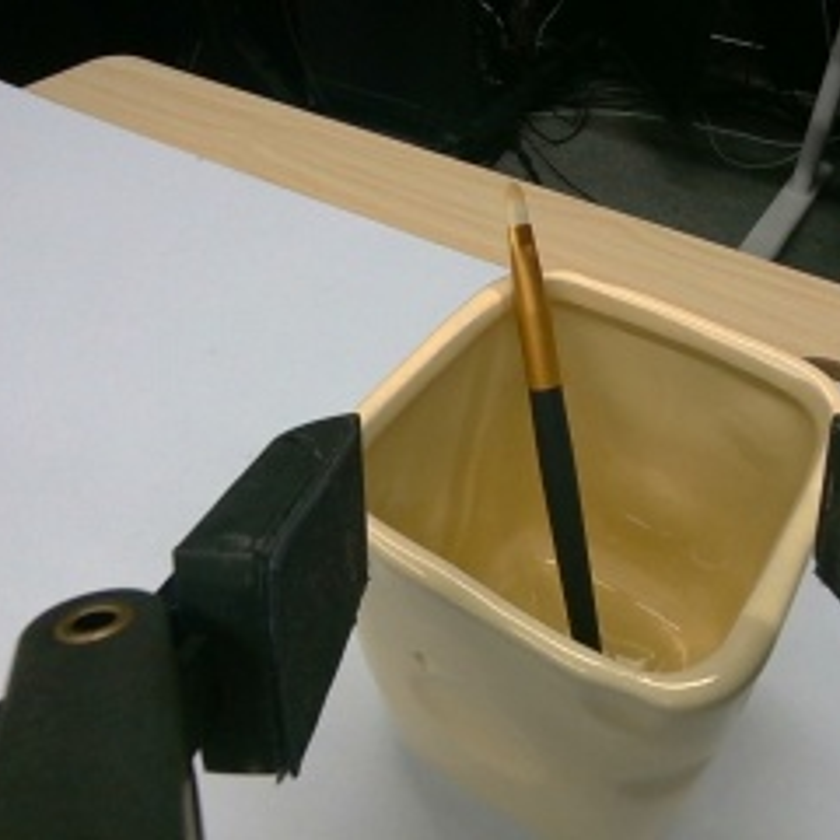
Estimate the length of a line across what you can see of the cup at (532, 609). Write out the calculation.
True size ≈ 12.0 cm
Edge pixels: (460, 782), (660, 304)
Size in pixels = sqrt((660 - 460)^2 + (782 - 304)^2) = 518 px
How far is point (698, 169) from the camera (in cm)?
170.8
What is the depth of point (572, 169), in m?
1.691
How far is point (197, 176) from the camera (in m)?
0.404
